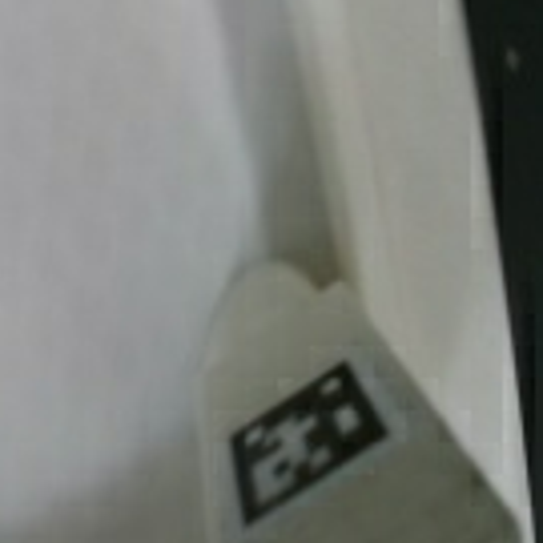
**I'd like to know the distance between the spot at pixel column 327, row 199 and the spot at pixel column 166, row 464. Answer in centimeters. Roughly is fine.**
~5cm

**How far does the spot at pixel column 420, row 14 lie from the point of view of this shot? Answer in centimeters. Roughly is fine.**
~12cm

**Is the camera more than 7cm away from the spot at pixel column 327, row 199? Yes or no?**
yes

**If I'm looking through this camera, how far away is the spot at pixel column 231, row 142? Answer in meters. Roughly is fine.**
~0.14m

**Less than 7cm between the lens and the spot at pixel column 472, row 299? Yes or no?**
no

